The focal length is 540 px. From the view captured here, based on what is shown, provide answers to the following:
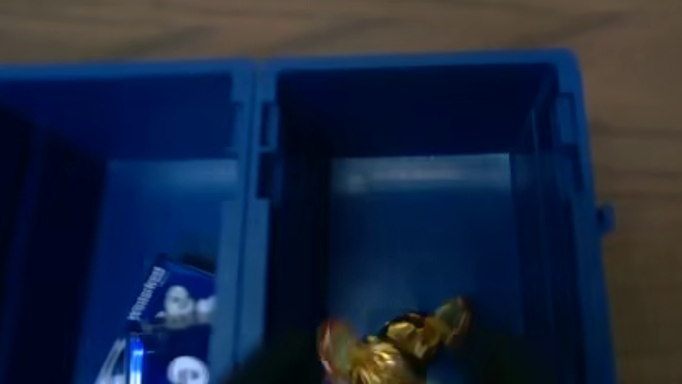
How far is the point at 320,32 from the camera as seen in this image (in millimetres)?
265

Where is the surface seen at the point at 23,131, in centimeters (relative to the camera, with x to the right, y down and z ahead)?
(-11.5, -2.3, 20.8)

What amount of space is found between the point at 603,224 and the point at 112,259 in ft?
0.653

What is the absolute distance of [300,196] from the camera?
195 mm

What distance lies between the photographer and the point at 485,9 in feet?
0.839

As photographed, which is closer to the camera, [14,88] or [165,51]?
[14,88]

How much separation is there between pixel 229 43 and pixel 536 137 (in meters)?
0.159

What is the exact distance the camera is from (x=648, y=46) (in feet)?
0.784

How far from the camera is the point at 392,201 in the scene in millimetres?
234

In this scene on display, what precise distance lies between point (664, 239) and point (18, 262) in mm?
252

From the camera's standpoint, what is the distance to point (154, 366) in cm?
19.4

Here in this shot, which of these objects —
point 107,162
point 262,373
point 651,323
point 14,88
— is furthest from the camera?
point 107,162

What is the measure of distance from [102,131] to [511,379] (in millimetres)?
198

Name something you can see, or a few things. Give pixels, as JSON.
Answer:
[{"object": "gold-wrapped candy", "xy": [392, 358]}]

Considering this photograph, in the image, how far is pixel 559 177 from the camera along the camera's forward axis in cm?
15.7

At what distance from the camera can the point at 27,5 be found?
0.291 meters

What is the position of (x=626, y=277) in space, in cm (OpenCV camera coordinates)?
(11.9, 3.6, 21.5)

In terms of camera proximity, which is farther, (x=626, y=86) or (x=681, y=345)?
(x=626, y=86)
